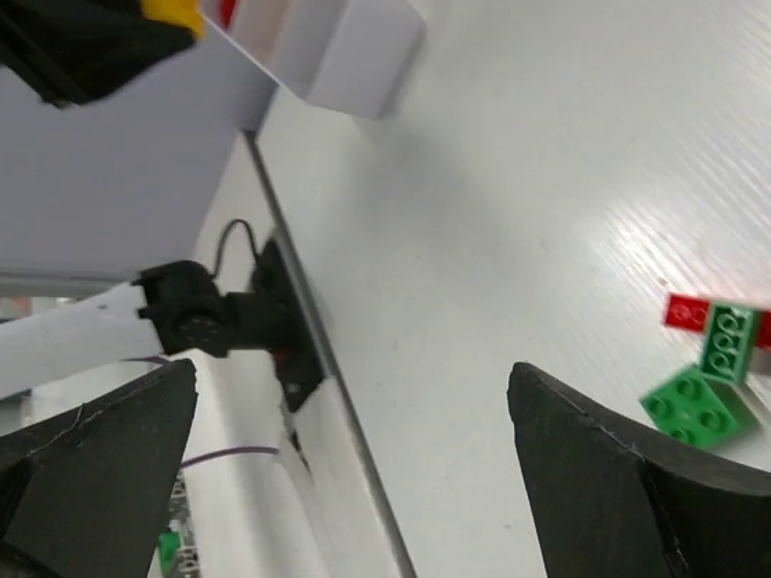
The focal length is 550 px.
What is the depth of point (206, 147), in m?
0.742
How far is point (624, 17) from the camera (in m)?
0.299
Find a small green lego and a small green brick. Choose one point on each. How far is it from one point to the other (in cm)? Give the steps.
Small green lego: pixel (699, 411), depth ≈ 23.6 cm
Small green brick: pixel (734, 325), depth ≈ 22.4 cm
Offset across the image ≈ 3.9 cm
Depth offset = 23.6 - 22.4 = 1.2 cm
Distance = √(offset across the image² + depth offset²) = √(3.9² + 1.2²) = 4.1 cm
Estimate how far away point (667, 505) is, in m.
0.069
